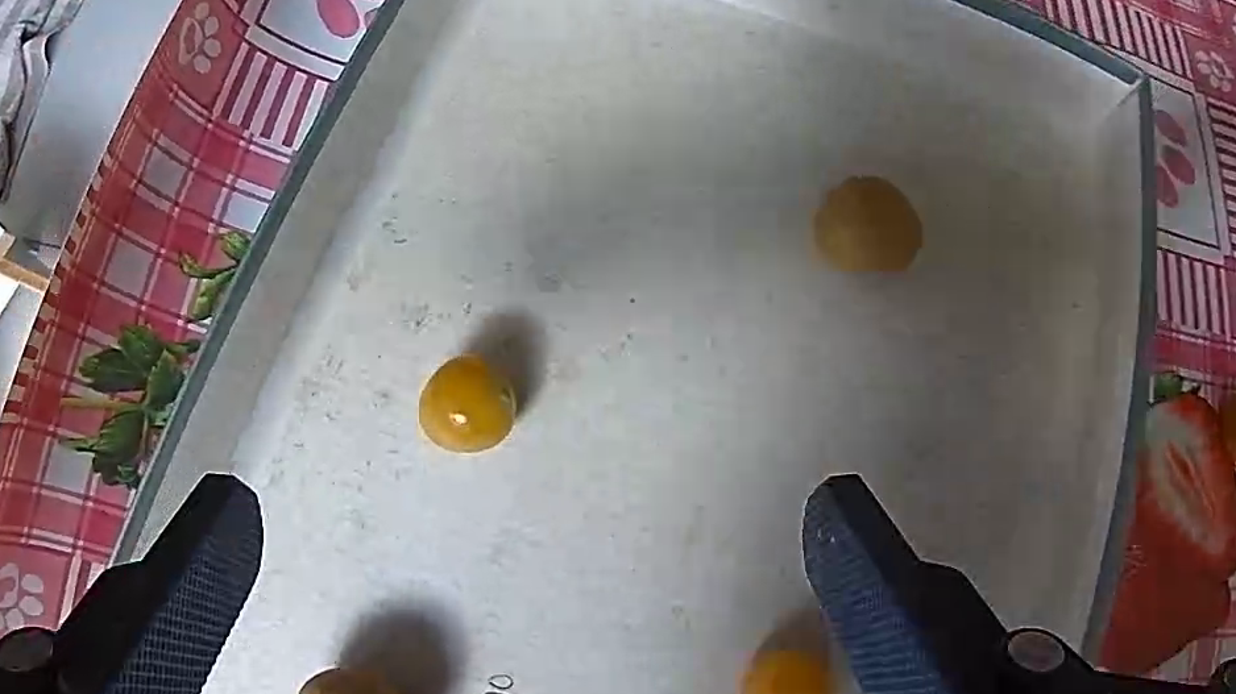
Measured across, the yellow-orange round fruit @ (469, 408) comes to 2.2 centimeters.
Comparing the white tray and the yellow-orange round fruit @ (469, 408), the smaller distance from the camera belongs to the yellow-orange round fruit.
